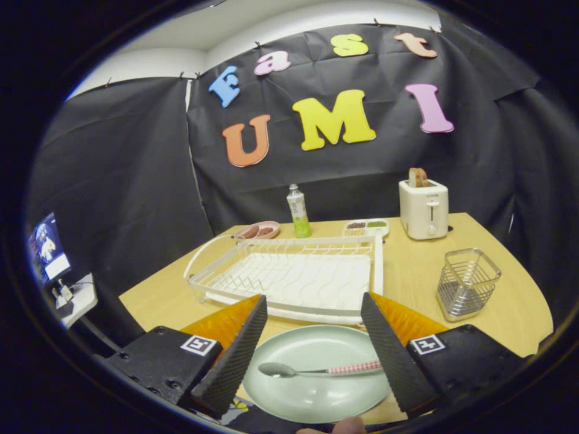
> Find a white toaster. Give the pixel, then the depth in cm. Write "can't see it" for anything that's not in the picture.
(424, 208), 43.4 cm
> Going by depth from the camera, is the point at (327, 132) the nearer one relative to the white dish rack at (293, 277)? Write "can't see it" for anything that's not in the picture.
No.
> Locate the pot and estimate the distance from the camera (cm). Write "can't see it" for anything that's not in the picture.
can't see it
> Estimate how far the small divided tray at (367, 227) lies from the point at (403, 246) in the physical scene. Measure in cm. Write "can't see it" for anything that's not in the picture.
20.0 cm.
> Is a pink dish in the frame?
Yes.
